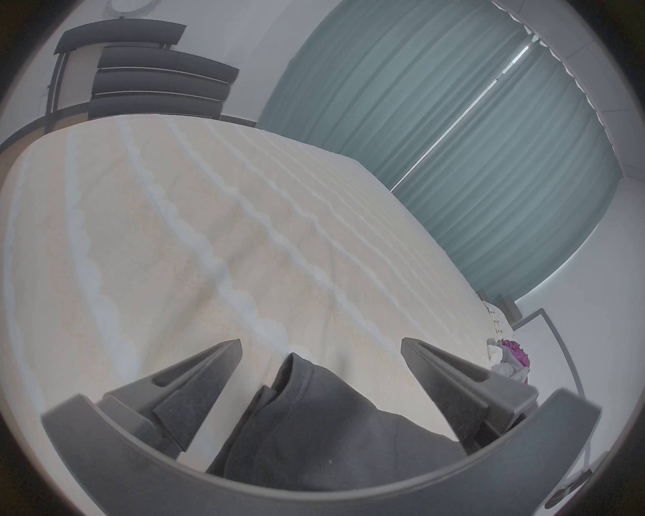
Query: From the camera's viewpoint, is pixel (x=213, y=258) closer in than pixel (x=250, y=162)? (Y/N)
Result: Y.
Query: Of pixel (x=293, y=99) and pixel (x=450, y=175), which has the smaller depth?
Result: Pixel (x=450, y=175).
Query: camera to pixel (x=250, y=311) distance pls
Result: 0.115m.
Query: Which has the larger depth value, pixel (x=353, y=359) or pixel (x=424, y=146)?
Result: Pixel (x=424, y=146).
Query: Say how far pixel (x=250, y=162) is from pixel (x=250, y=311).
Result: 0.241m.
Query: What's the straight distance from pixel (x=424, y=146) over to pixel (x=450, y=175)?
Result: 0.306m.
